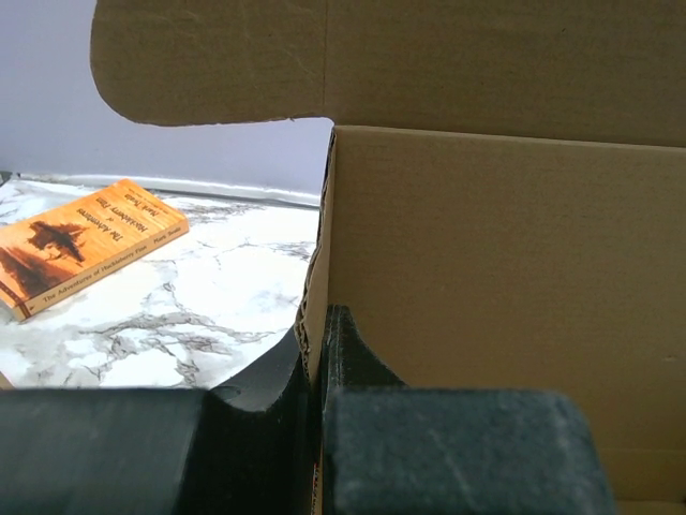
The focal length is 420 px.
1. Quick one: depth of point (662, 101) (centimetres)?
I'd say 11.6 centimetres.
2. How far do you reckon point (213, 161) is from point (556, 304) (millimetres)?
About 467 millimetres apart.
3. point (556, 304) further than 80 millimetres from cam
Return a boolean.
true
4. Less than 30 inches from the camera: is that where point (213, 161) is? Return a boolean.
true
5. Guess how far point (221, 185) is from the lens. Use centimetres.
54.4 centimetres.
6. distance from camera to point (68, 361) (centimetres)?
Approximately 32.4 centimetres.
